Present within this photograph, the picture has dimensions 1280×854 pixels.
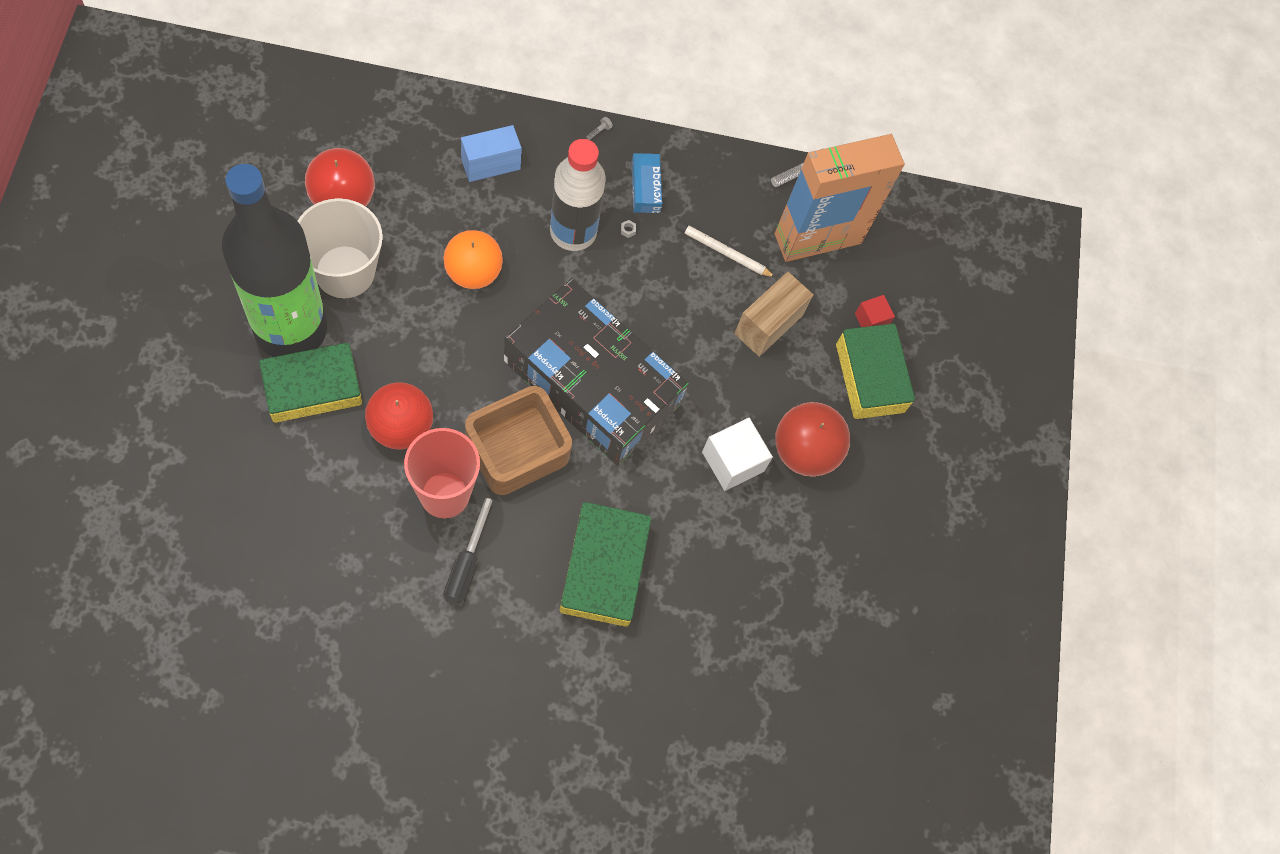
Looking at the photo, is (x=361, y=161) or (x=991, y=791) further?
(x=361, y=161)

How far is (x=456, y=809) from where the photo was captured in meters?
1.28

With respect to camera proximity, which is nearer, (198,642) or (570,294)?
(198,642)

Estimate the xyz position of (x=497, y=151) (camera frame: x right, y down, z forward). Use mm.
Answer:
(-155, -301, 1483)

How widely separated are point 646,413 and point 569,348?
0.343ft

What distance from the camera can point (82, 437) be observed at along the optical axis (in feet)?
4.49

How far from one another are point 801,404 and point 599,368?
8.40 inches

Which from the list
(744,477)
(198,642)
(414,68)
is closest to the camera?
(198,642)

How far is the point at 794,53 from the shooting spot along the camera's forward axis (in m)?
2.40

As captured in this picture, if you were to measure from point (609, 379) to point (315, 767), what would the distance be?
0.47 m

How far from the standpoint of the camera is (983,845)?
1.32m

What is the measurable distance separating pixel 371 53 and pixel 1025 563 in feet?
4.76

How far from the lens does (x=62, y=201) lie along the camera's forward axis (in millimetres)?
1456

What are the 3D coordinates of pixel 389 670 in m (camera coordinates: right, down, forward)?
(-0.243, 0.237, 1.320)

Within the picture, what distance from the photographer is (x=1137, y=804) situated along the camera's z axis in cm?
199.3

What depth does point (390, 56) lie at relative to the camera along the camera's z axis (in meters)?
2.30

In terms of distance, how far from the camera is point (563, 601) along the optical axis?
1329 millimetres
